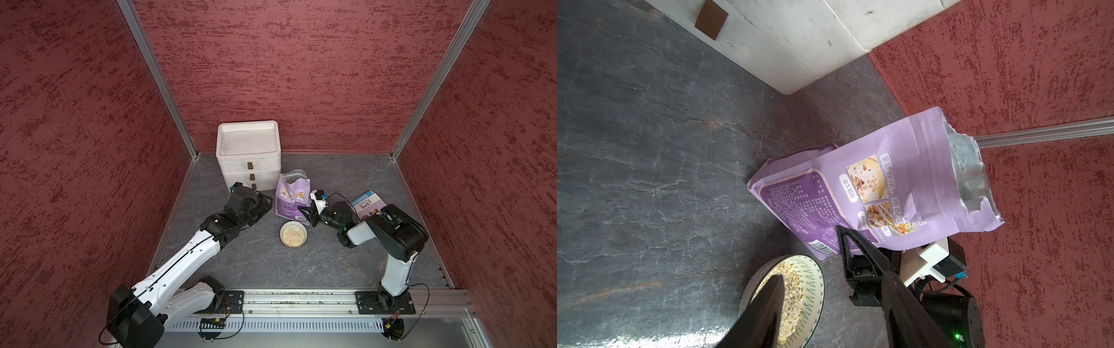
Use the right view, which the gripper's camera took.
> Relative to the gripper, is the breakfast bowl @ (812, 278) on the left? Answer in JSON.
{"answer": true}
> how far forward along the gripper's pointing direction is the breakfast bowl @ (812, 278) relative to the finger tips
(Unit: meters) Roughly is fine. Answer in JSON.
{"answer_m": 0.12}
